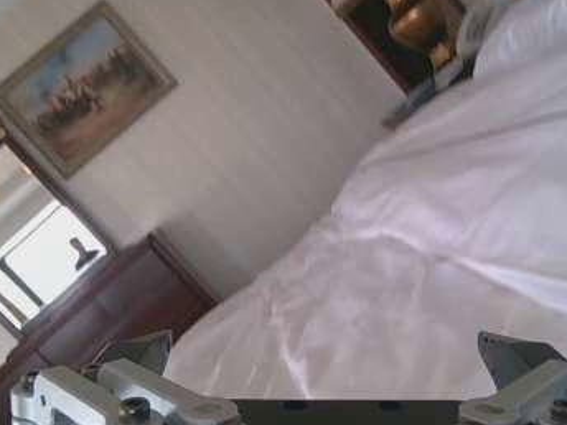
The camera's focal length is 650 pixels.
What distance separates the surface at [27, 292] from the camera? Answer in a sentence.
Answer: The depth of the surface at [27, 292] is 338 cm.
Which is the more faraway one, the surface at [215, 266] or the surface at [411, 350]? Answer in a sentence.
Answer: In terms of distance to the camera, between the surface at [215, 266] and the surface at [411, 350] the larger belongs to the surface at [215, 266].
Camera-wise, the surface at [440, 231] or the surface at [487, 256], which is closer? Answer in a sentence.
Answer: Of the surface at [440, 231] and the surface at [487, 256], nearest the camera position is the surface at [487, 256].
Depth of the surface at [195, 79] from the viewer? Answer in a sentence.
Answer: Looking through the camera, the surface at [195, 79] is about 350 cm away.
distance camera the surface at [132, 9]
Answer in a sentence.
Answer: Looking through the camera, the surface at [132, 9] is about 346 cm away.
